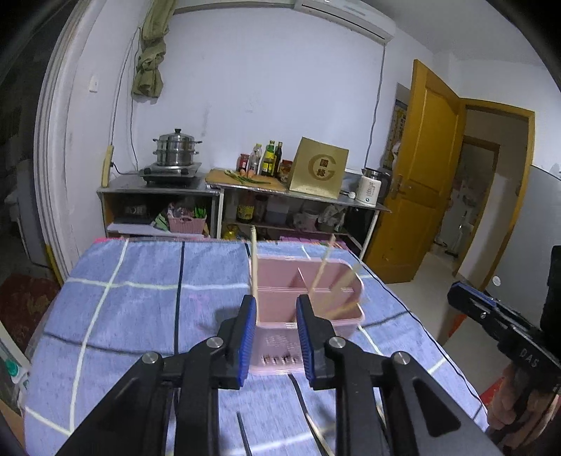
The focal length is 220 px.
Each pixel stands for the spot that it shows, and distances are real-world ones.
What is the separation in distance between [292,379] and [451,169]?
211.1 centimetres

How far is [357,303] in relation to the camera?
27.6 cm

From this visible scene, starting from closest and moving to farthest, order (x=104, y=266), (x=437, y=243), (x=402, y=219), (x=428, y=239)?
1. (x=104, y=266)
2. (x=402, y=219)
3. (x=428, y=239)
4. (x=437, y=243)

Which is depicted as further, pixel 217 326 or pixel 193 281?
pixel 193 281

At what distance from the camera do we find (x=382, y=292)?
495 millimetres

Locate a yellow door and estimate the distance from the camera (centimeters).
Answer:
(417, 168), 131.5 centimeters

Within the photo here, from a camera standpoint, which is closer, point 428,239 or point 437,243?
point 428,239

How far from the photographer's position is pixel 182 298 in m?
0.363

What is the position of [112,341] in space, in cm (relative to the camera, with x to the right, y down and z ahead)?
(-25.7, 14.9, 23.4)

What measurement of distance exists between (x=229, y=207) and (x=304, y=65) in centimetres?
121.6

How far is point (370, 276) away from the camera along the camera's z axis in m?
0.555

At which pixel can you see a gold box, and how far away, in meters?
(319, 168), 1.129 meters

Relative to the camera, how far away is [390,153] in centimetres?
160.0

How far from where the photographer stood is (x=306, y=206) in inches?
64.54

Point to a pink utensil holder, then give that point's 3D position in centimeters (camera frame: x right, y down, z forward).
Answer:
(278, 305), at (0.1, 7.6, 26.6)

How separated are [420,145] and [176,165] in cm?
168.4

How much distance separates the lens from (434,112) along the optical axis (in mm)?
1091

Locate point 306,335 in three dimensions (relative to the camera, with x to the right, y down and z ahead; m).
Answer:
(0.012, 0.038, 0.086)

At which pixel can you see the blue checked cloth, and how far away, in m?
[140, 298], 0.331 m

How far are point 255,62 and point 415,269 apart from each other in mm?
2341

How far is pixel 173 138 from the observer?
1.004 metres

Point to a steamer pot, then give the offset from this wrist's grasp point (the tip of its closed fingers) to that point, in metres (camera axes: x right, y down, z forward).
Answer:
[176,151], offset (-0.576, -0.567, 0.917)
